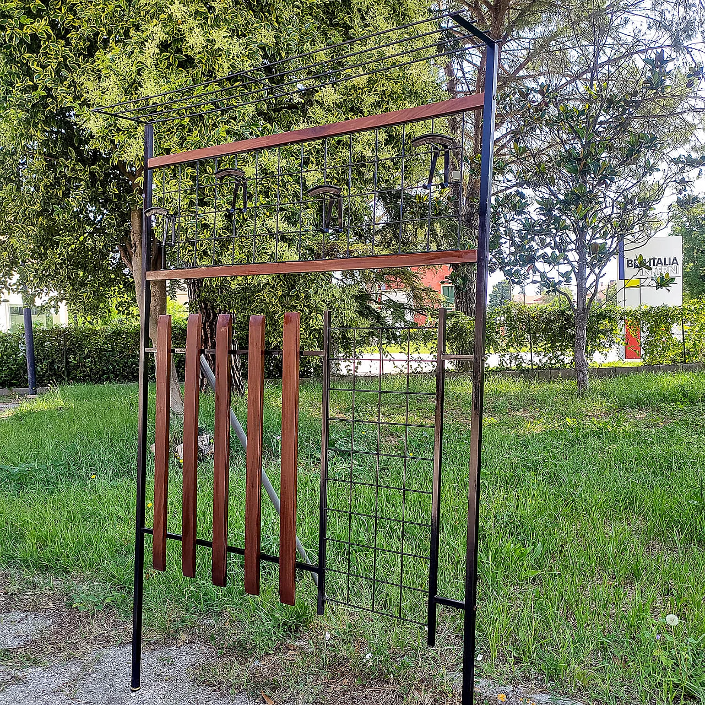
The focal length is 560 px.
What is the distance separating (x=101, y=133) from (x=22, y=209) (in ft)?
5.76

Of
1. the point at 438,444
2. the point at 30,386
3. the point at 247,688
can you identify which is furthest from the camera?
the point at 30,386

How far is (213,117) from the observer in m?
4.31

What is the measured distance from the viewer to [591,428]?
5.39 m

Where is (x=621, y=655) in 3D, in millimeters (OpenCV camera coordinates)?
(1022, 1155, 2137)

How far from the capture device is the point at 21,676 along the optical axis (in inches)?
92.0

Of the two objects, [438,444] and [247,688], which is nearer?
[438,444]

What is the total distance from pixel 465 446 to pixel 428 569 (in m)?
2.32

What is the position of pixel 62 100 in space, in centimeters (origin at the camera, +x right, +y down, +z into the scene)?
(-246, -214, 476)

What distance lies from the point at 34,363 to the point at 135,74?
6119mm

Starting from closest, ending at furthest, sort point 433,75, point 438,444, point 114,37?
point 438,444 → point 114,37 → point 433,75

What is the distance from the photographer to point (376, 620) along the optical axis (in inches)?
96.4

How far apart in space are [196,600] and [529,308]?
8693mm

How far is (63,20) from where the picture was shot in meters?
4.66

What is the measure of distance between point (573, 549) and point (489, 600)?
65 centimetres

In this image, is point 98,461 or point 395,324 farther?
point 395,324

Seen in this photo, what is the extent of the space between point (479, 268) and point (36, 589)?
115 inches

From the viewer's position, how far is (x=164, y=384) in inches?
90.9

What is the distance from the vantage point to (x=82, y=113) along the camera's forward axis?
457 centimetres

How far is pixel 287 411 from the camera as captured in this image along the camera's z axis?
201cm

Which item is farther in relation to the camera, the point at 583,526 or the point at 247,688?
the point at 583,526

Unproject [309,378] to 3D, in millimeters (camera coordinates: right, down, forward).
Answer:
(-689, 414, 9062)

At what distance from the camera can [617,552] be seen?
290 centimetres
